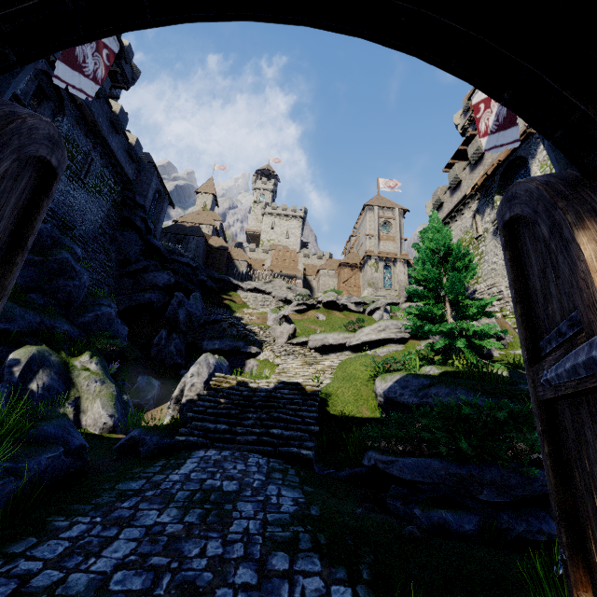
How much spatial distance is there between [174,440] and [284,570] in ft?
17.3

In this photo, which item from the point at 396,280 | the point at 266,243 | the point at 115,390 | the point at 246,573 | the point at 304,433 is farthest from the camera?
the point at 266,243

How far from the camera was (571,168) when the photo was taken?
2.46 m

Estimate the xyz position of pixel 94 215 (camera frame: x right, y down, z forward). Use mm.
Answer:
(-15950, -6460, 23359)

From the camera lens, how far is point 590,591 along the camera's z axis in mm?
1610

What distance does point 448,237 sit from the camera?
47.9 feet

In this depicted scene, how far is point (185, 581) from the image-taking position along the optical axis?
295 cm

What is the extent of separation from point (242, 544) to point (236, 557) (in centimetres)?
25

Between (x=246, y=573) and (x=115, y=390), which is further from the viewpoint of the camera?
(x=115, y=390)

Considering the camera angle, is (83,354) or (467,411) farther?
(83,354)

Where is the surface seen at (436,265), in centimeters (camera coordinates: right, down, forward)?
(647, -156, 1403)

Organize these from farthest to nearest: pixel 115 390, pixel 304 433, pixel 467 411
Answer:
pixel 115 390, pixel 304 433, pixel 467 411

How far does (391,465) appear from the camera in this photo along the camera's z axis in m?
5.66

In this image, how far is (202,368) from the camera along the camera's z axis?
431 inches

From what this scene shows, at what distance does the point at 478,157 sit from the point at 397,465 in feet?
87.4

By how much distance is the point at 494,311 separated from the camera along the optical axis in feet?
66.3

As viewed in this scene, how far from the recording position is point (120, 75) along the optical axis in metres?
33.9

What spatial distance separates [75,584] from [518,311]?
4.51 m

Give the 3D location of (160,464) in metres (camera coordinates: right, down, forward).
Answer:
(-2.86, 3.44, 6.21)

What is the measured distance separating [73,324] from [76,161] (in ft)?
42.6

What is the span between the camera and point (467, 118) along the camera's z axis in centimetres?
3603

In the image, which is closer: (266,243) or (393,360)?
(393,360)

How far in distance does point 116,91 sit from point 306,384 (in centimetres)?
4036
